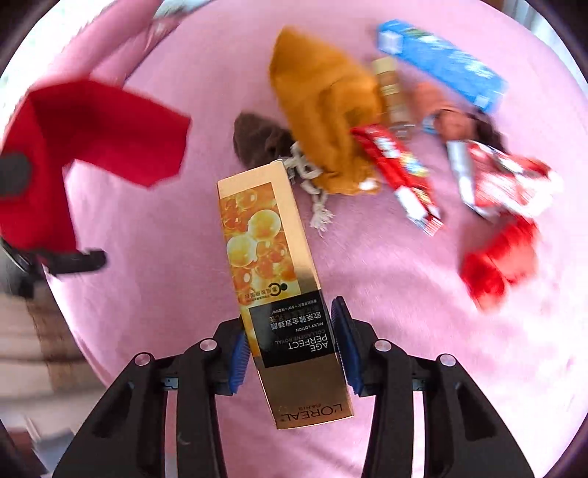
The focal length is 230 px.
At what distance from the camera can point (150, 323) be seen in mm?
189

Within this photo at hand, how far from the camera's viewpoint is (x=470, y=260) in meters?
0.133

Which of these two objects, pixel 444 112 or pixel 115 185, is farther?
pixel 115 185

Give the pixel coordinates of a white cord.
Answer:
(320,217)

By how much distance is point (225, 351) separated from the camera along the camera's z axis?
77 mm

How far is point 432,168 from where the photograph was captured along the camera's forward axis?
6.33 inches

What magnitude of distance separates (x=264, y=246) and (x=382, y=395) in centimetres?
7.6

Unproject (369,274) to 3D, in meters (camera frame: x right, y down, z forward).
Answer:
(0.057, 0.020, 0.160)

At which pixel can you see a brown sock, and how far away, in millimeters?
(261,140), 176 millimeters

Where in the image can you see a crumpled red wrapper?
(500, 265)

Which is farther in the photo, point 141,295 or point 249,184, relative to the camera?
point 141,295

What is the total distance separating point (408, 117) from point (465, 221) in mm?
99

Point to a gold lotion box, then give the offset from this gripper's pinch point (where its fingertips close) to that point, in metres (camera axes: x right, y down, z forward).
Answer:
(272,265), offset (-0.010, -0.029, -0.031)

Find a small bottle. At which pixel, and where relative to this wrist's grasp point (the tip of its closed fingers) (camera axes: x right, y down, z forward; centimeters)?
(393,92), offset (8.9, -17.5, 2.3)

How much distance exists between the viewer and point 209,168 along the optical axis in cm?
21.3

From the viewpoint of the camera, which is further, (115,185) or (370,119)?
(115,185)

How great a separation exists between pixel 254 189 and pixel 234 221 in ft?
0.059

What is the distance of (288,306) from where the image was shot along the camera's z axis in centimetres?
9.5

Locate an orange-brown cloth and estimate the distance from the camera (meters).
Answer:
(437, 107), 0.141 meters

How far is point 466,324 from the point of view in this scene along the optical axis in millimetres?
133

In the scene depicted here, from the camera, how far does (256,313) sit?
0.313ft

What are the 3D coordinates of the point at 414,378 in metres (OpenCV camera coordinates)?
(0.045, 0.049, 0.065)
